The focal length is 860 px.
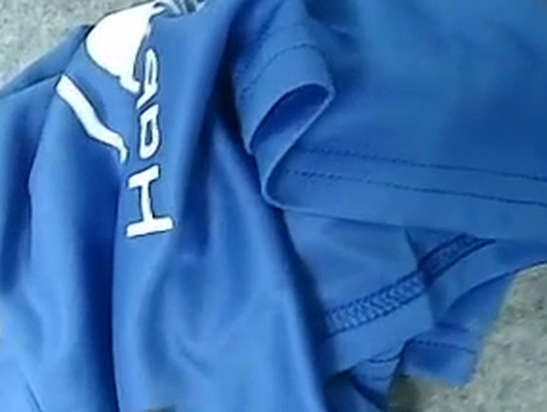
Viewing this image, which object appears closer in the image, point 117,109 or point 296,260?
point 296,260

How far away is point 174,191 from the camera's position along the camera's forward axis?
0.737ft

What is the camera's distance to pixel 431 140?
8.95 inches

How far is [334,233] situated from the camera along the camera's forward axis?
0.767 ft

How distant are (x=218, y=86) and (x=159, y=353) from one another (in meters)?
0.078

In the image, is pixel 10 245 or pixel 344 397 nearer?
pixel 344 397

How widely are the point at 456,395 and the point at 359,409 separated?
0.045 m

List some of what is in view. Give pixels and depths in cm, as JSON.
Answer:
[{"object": "blue shirt", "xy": [283, 216], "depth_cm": 23.4}]

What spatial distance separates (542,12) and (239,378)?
0.125m

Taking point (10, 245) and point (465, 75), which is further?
point (10, 245)

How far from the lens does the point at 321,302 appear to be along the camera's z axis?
23.7 centimetres

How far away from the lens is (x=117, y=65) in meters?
0.257

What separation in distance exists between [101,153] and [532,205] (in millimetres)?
125

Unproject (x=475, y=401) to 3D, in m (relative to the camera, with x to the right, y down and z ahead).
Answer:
(0.063, 0.061, 0.267)

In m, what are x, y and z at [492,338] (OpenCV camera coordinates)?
(0.068, 0.041, 0.268)

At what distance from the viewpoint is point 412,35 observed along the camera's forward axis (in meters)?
0.231

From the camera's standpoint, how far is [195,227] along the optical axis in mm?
233

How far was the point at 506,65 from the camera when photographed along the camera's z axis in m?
0.230
